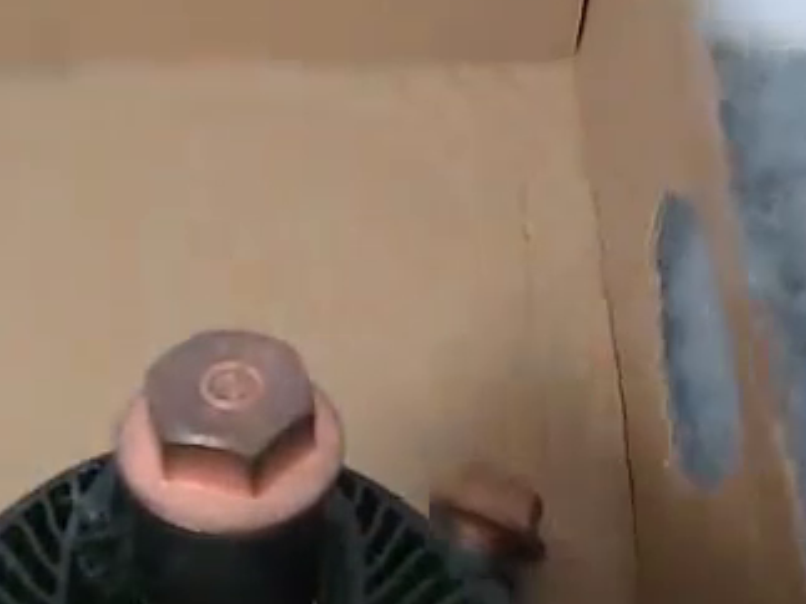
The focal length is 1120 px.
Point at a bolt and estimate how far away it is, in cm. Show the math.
Pixel: (228, 398)
Opposite edges: (150, 414), (315, 414)
Apparent span = 315 - 150 = 165 px
Physical span ~ 1.6 cm
Distance = focal length * physical span / apparent span = 1120 * 1.6 / 165 = 10.9 cm
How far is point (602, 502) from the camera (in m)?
0.20
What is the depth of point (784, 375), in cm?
21.6
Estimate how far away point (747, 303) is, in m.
0.15
